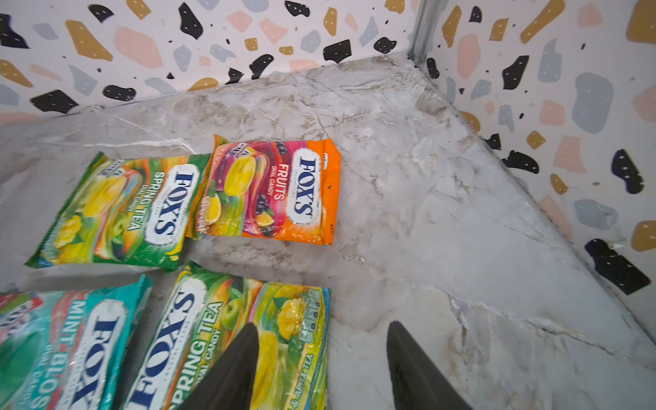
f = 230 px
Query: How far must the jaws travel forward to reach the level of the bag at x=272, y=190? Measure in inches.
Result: 6.8 in
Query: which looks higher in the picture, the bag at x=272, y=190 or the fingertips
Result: the bag at x=272, y=190
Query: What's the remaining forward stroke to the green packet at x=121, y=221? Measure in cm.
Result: 14.4 cm
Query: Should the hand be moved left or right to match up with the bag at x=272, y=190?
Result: left
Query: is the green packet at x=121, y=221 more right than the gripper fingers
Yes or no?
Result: no
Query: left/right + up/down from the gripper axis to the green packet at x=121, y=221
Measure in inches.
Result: 8.1 in to the left, 1.3 in down
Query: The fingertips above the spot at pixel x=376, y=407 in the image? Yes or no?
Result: yes
